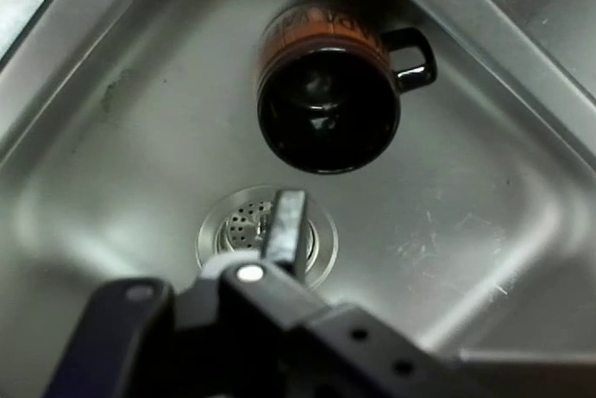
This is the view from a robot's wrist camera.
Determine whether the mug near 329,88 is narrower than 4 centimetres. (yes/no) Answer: No.
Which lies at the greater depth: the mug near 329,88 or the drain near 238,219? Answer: Of the mug near 329,88 and the drain near 238,219, the one farther from the camera is the drain.
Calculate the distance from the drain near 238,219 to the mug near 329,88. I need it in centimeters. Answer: Straight-line distance, the drain near 238,219 to the mug near 329,88: 16.3 centimetres.
